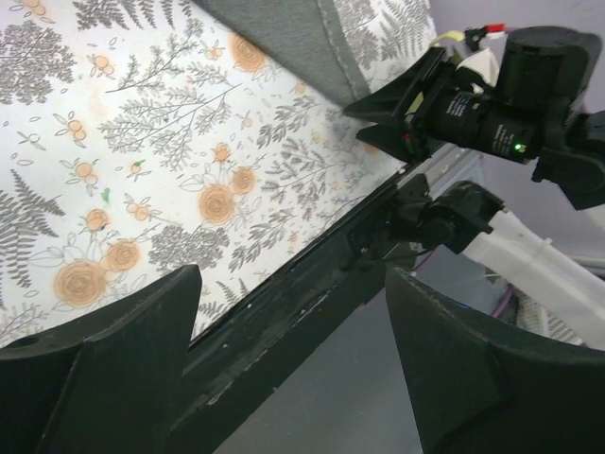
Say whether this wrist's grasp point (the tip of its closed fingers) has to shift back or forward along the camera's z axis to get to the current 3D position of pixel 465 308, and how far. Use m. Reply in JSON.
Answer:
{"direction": "back", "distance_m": 0.050}

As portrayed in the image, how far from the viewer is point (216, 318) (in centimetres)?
40.6

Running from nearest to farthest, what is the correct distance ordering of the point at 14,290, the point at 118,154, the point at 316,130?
the point at 14,290
the point at 118,154
the point at 316,130

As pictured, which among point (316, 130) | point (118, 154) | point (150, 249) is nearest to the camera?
point (118, 154)

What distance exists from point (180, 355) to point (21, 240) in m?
0.25

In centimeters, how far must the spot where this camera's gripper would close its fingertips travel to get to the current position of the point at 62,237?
25.3

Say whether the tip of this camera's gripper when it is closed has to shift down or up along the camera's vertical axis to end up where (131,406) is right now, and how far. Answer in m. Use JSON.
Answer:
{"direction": "down", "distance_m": 0.025}

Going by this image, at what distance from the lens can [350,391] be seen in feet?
1.81

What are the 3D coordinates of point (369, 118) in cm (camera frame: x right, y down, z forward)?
(8.7, -13.1, 43.3)

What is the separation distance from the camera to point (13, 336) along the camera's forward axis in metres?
0.29

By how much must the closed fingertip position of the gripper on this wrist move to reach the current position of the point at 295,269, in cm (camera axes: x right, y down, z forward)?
(0.2, 3.1, 31.9)

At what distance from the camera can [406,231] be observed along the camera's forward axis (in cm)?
53.5

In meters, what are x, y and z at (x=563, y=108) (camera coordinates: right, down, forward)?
(0.236, -0.107, 0.321)

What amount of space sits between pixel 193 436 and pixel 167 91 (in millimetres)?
360

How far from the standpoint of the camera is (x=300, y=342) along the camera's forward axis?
1.577 ft

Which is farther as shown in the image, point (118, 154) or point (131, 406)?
point (118, 154)

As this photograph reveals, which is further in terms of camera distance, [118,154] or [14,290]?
[118,154]

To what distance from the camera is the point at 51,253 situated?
12.06 inches

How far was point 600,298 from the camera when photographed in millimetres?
406

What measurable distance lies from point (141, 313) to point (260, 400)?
40.0 cm

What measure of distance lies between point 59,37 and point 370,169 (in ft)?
1.28

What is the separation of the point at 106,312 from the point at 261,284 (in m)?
0.35

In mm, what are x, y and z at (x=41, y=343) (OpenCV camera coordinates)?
(-50, 22, 72)

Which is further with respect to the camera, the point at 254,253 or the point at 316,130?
the point at 316,130

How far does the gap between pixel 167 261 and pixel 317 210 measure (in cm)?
20.1

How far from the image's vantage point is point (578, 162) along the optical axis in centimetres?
31.6

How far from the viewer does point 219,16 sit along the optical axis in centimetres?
37.6
